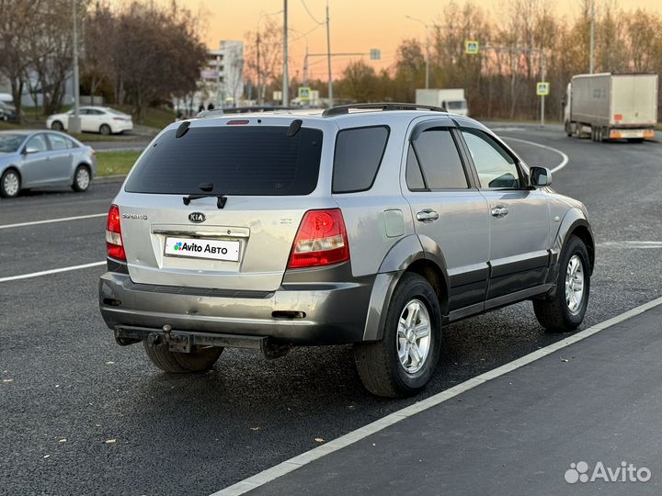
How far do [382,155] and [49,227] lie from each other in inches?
424

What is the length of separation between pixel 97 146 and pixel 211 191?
40.3 m

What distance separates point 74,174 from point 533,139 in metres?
33.4

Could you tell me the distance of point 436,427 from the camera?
5.64 metres

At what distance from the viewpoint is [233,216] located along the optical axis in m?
5.88

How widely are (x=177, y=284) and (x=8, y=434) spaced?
123 centimetres

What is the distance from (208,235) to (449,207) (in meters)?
1.66

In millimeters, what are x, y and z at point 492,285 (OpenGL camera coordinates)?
(1111, -256, -7230)

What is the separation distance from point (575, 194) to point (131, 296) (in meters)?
16.8

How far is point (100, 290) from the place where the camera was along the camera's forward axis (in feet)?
21.2

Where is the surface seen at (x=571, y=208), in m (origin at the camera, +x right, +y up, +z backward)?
(1.91, 0.32, -8.34)

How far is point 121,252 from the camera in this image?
20.9ft

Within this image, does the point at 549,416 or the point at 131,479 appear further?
the point at 549,416

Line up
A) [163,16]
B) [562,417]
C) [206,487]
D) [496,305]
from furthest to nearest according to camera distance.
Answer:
1. [163,16]
2. [496,305]
3. [562,417]
4. [206,487]

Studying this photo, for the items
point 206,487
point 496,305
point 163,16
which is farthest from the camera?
point 163,16

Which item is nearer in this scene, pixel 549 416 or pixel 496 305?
pixel 549 416

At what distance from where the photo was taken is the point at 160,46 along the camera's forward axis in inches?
2753

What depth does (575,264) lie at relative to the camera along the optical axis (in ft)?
27.6

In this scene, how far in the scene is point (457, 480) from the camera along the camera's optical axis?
4.77 m

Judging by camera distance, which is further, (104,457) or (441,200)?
(441,200)

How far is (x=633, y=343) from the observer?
768cm

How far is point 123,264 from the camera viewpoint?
249 inches

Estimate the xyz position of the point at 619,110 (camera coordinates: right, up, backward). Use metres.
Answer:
(12.54, 5.98, -45.69)
